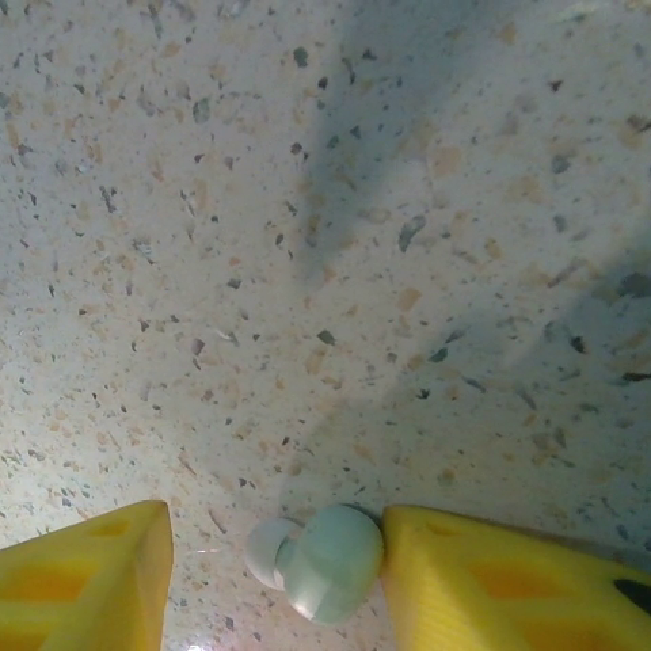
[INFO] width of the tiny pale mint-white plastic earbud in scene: 22 mm
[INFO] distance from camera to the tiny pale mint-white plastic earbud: 87 mm
